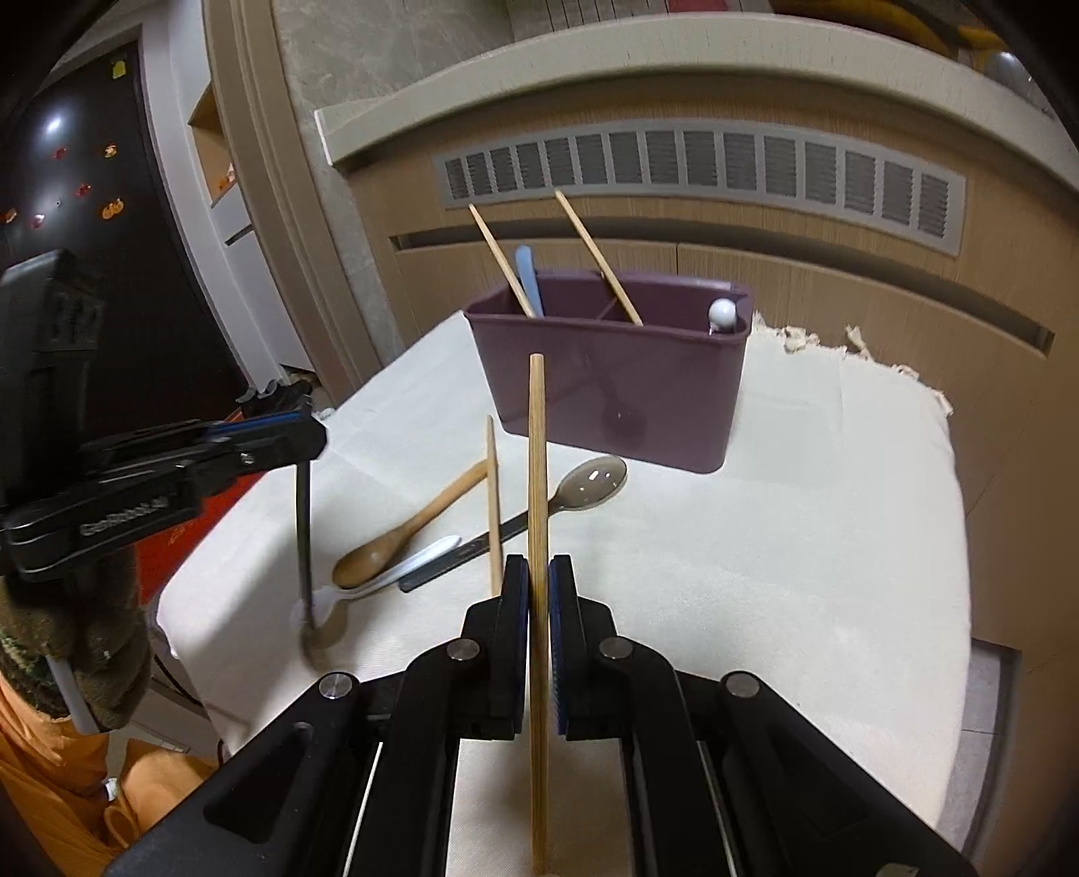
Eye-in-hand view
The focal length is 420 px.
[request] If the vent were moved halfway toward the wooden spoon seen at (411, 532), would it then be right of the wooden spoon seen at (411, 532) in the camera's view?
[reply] yes
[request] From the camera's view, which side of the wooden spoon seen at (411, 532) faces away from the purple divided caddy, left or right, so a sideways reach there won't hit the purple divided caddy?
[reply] left
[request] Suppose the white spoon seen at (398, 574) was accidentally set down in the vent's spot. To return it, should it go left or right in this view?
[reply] left
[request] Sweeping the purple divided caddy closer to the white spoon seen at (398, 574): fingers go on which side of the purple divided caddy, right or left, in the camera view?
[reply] right
